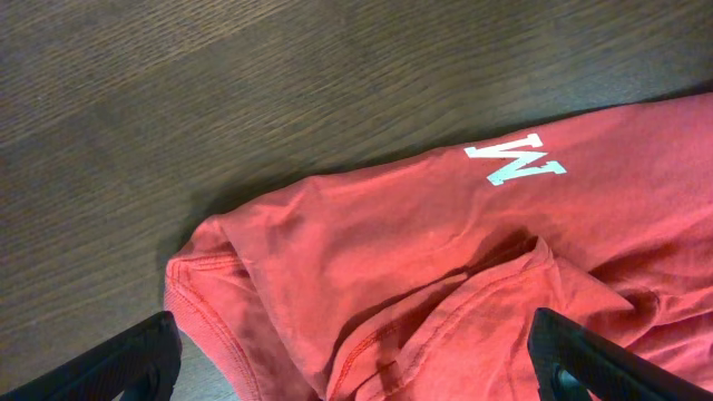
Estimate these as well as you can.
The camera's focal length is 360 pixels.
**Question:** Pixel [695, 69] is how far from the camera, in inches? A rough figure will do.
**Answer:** 8 inches

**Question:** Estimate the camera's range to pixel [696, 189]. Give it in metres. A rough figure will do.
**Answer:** 0.20 metres

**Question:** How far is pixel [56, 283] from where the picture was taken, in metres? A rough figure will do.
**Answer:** 0.22 metres

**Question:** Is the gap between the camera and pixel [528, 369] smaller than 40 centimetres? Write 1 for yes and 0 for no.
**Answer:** 1

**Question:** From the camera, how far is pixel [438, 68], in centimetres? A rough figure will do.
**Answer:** 20 centimetres

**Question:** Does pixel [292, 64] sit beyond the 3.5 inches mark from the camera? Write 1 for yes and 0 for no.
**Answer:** 1

